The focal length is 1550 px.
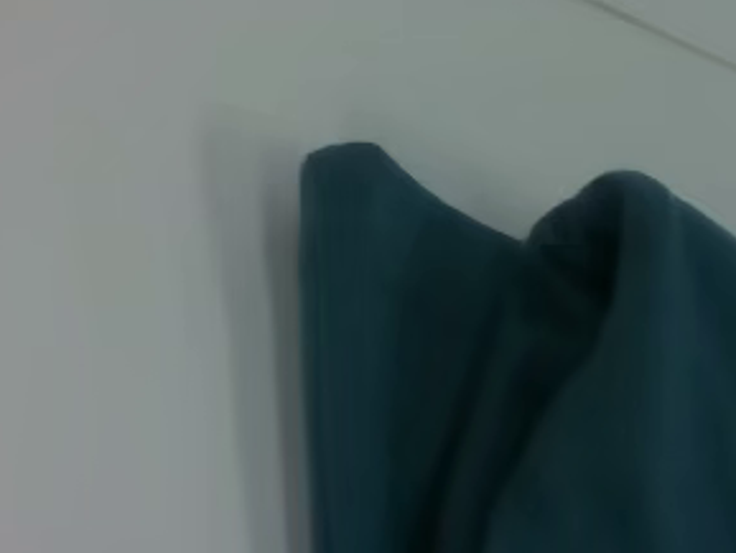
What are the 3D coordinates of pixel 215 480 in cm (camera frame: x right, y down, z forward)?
(-2.1, 2.8, 21.5)

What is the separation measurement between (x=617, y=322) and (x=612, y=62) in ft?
0.290

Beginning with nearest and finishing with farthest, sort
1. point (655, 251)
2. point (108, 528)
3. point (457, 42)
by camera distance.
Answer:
1. point (108, 528)
2. point (655, 251)
3. point (457, 42)

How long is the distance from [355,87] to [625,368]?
0.072 metres

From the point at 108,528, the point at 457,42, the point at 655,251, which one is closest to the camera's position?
the point at 108,528

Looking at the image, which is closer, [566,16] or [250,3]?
[250,3]

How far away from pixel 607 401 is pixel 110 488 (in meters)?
0.079

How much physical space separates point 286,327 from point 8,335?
0.145 feet

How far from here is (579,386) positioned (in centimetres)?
23.9

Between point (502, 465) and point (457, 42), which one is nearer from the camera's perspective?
point (502, 465)

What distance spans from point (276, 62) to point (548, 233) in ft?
0.182

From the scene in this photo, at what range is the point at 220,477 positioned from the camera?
0.708 ft

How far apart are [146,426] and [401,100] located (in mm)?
91

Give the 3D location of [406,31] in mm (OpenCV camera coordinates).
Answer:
(7, -46, 290)

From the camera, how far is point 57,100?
0.783ft

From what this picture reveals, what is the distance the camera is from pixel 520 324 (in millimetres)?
249

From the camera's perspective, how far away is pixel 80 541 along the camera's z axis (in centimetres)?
20.0

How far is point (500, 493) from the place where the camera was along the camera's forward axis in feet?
0.745

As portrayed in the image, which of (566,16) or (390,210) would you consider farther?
(566,16)

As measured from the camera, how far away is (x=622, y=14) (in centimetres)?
33.0

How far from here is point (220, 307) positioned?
23.3cm

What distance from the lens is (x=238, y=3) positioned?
272 millimetres

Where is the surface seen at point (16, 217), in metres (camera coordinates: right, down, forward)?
(-0.050, -0.008, 0.223)
